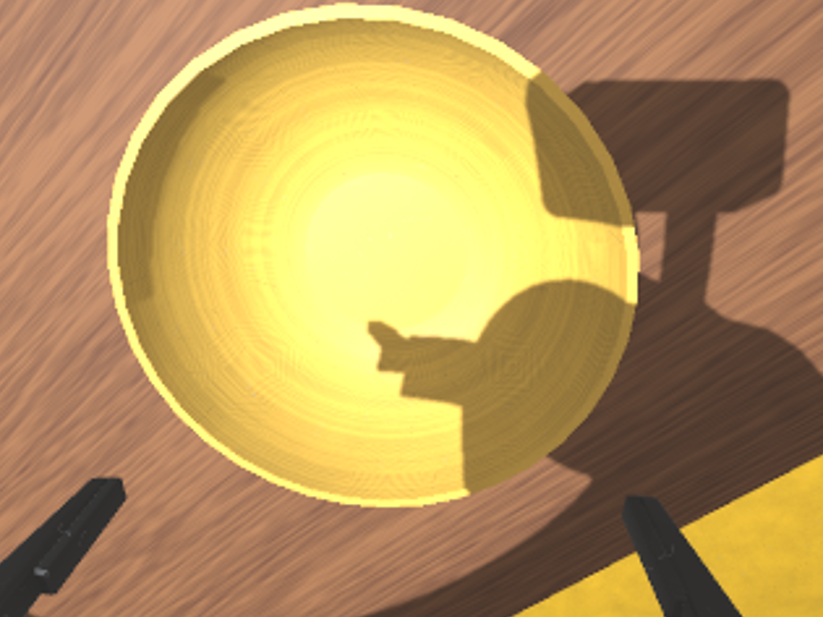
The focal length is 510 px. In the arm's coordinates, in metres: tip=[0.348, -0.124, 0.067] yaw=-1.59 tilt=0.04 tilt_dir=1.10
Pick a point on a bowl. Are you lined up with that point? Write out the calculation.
Bowl: at (372, 254)
Where the gripper would land: (414, 284)
Error right in the image: about -0.016 m
Error up in the image: about 0.012 m
Image right, in the arm's axes = (cos(yaw), sin(yaw)) = (cos(-1.59), sin(-1.59)) = (-0.019, -1.000)
Image up, in the arm's axes = (-sin(yaw), cos(yaw)) = (1.000, -0.019)
Move = error right * image right + error up * image up = -0.016 * (-0.019, -1.000) + 0.012 * (1.000, -0.019) = (0.012, 0.016) m
New position = tip + move = (0.348, -0.124) + (0.012, 0.016) = (0.360, -0.108) m
Length of the move = sqrt(0.012^2 + 0.016^2) = 0.02000 m
Lined up (within 0.02 m)? 0.02000 >= 0.02, so no
